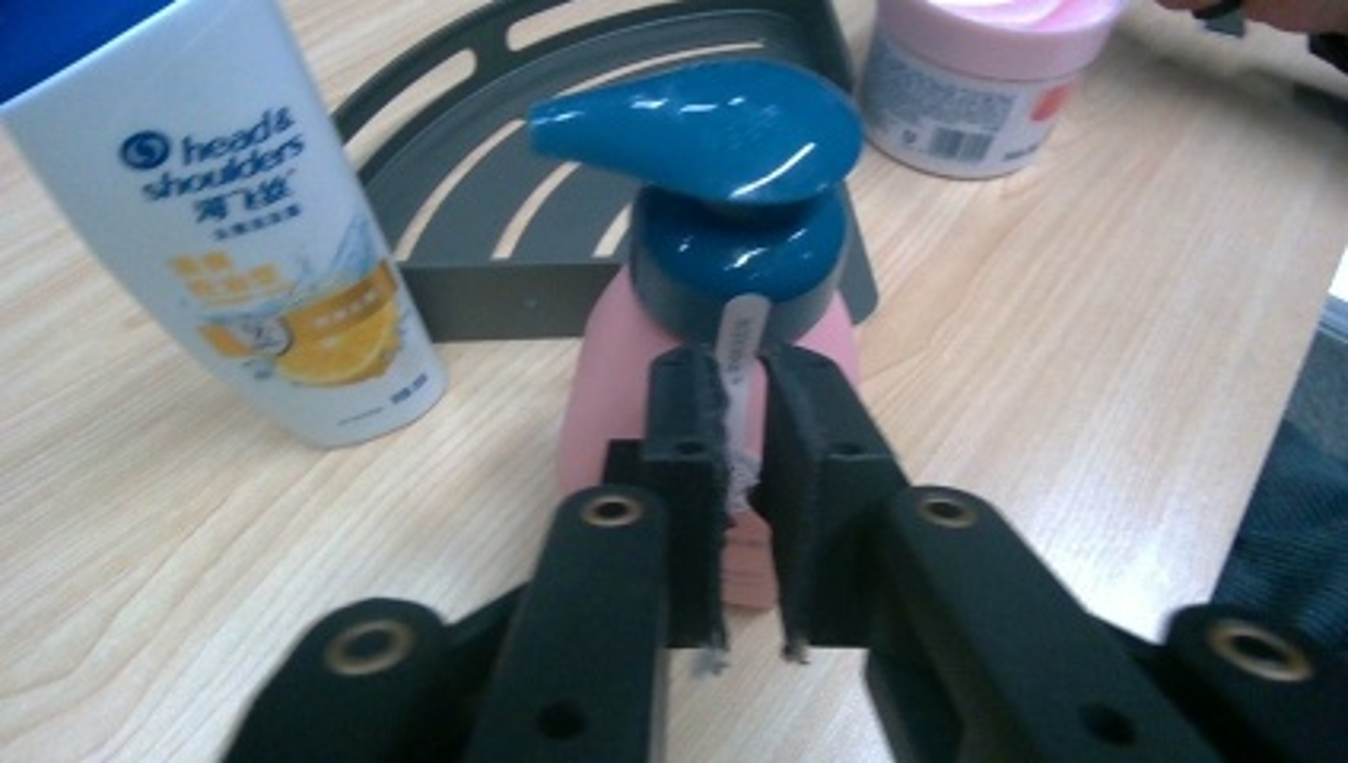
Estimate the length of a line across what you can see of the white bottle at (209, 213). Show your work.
True size ≈ 5.8 cm
Edges: (104, 262), (341, 153)
Apparent size = √((341 - 104)² + (262 - 153)²) = 261 px
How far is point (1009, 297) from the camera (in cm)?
27.4
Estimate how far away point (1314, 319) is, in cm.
27.2
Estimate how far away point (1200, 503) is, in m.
0.225
